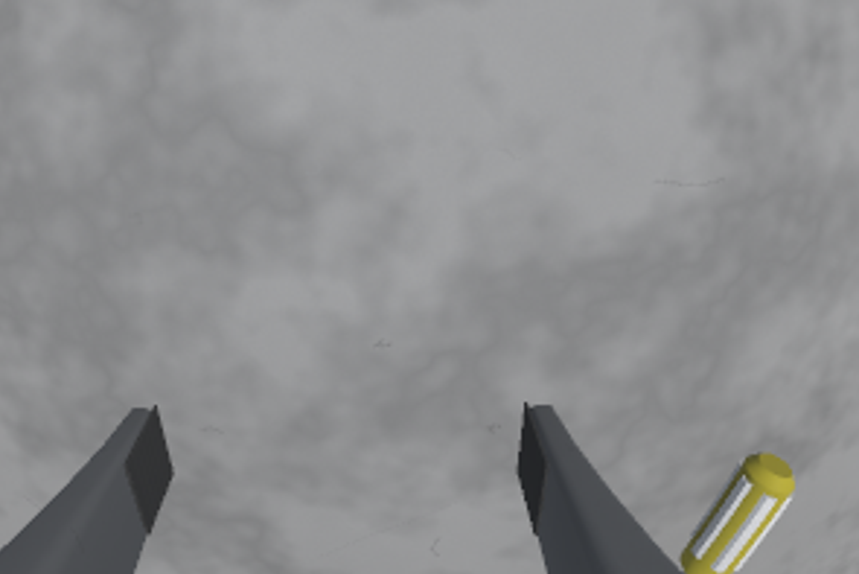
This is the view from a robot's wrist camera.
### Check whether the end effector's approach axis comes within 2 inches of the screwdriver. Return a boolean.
False

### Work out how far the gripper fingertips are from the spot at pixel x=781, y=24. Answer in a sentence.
The Euclidean distance from the gripper fingertips to the spot at pixel x=781, y=24 is 5.0 inches.

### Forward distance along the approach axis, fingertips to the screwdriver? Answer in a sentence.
In the pointing direction, the distance still to close between the jaws and the screwdriver is 0.3 inches.

